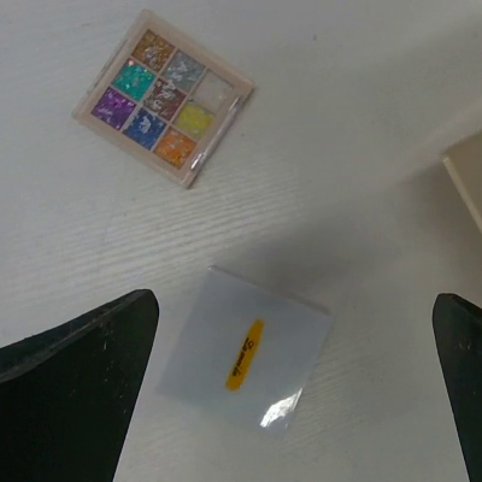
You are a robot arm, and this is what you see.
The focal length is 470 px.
With the gripper camera view in mind, would the colourful eyeshadow palette @ (165,99) be narrower than 0.097 m?
Options: Yes | No
Yes

Which way, right or left, should the colourful eyeshadow palette @ (165,99) be shifted to be centred horizontally in the image?
Options: left | right
right

